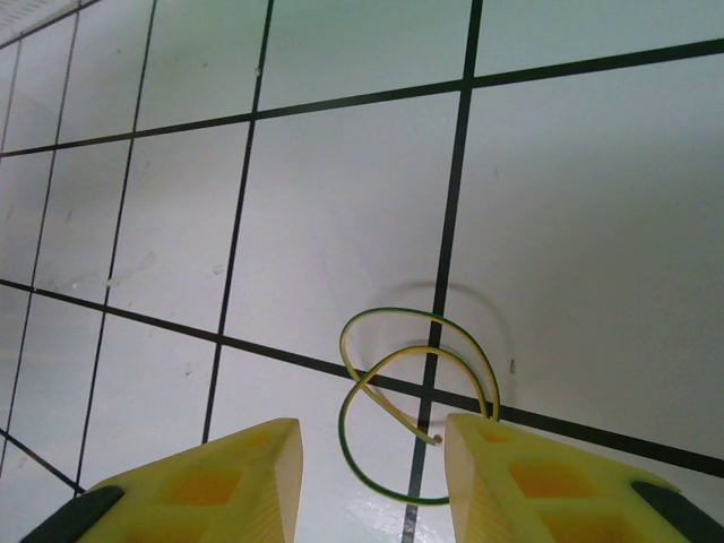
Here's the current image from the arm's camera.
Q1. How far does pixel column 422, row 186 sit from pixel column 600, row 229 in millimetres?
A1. 56 millimetres

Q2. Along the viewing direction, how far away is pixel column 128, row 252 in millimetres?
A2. 243 millimetres

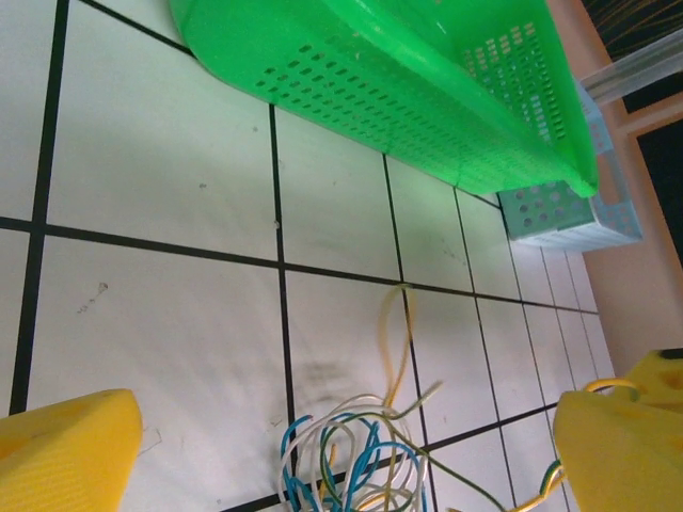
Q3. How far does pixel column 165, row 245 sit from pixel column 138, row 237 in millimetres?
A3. 11 millimetres

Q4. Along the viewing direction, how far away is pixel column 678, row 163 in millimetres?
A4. 639 millimetres

